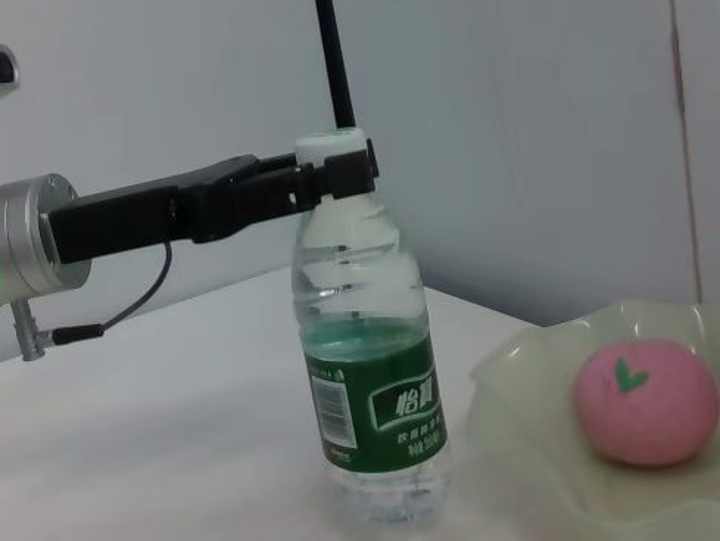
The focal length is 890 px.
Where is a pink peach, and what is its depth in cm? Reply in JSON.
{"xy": [644, 401], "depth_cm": 43.6}
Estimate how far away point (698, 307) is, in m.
0.51
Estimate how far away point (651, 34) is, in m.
0.52
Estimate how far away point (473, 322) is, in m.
0.68
